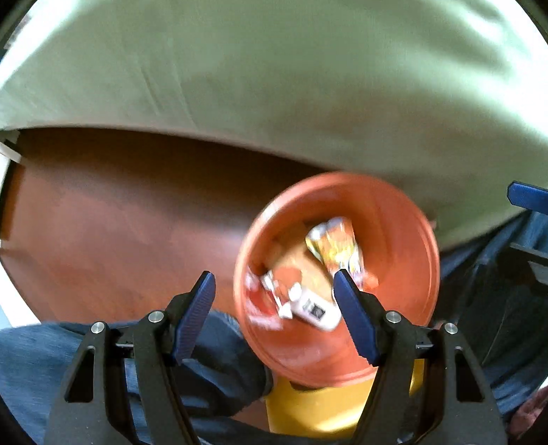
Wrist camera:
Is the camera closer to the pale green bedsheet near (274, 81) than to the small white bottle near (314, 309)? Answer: Yes
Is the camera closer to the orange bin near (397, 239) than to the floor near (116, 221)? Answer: Yes
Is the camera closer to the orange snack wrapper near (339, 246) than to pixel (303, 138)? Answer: No
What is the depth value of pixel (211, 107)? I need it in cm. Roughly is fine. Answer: Approximately 18 cm.
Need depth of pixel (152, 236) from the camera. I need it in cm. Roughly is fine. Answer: Approximately 45 cm.
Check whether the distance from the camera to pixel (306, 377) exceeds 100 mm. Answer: Yes
